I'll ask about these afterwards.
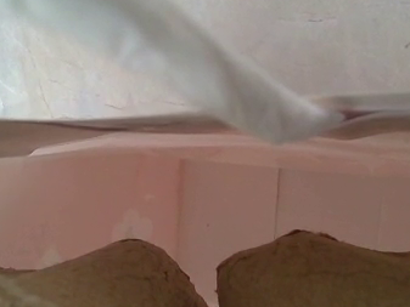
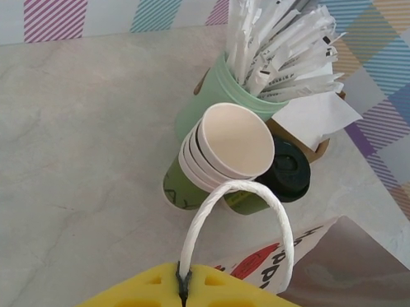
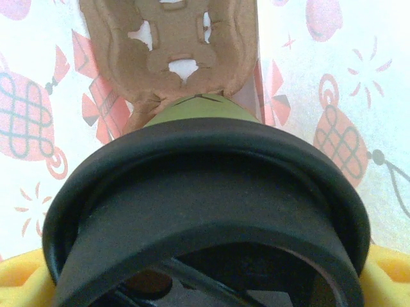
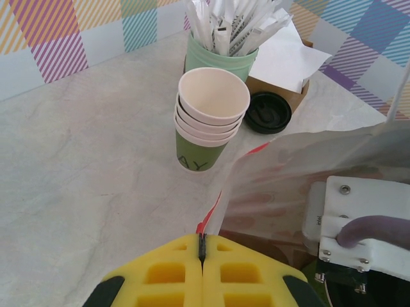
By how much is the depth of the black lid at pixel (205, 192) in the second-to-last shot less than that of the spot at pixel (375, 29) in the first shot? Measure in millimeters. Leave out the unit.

233

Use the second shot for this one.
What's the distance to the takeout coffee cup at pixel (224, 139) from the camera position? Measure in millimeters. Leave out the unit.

376

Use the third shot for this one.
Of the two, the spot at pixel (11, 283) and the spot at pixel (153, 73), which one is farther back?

spot at pixel (153, 73)

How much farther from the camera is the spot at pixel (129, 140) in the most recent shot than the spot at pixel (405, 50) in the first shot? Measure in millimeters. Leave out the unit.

150

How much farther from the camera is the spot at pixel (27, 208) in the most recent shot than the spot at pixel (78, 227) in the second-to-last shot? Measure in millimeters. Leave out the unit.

274

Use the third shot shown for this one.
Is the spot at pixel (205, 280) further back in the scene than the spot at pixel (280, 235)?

Yep

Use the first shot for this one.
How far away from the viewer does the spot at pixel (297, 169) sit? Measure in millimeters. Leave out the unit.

299

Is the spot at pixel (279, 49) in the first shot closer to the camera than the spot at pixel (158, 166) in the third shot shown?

Nope

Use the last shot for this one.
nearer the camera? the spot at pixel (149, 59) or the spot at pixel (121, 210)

spot at pixel (121, 210)

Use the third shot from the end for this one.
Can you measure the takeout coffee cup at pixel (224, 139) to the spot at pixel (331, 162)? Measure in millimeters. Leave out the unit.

353

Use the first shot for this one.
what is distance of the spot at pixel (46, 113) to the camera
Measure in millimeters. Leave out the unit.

369

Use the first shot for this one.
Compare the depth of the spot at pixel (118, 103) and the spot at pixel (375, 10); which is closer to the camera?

spot at pixel (375, 10)

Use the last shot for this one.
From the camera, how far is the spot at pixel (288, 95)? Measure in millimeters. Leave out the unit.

492

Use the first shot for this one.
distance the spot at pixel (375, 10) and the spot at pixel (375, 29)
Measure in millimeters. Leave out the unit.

11

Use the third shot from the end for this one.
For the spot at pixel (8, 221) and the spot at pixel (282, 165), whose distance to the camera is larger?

spot at pixel (282, 165)

